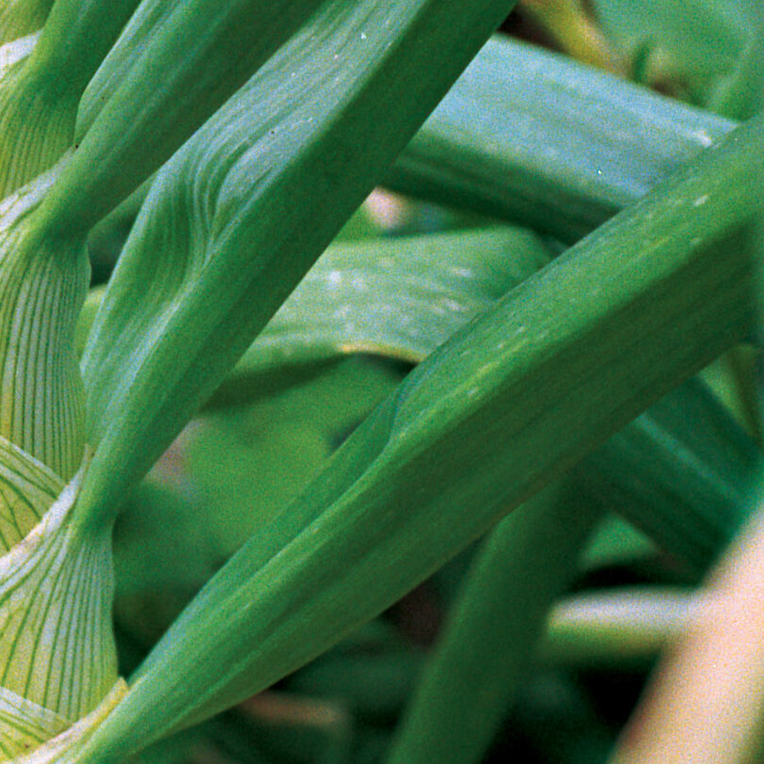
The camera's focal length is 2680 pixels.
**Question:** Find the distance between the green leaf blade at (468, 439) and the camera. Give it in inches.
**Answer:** The camera is 14.7 inches from the green leaf blade at (468, 439).

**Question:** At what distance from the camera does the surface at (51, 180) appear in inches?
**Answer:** It's about 16.3 inches away.

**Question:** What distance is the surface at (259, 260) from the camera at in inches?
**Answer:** Around 15.5 inches.

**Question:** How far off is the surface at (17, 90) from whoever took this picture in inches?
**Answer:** 16.2 inches, roughly.

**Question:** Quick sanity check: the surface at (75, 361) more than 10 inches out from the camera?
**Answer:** yep

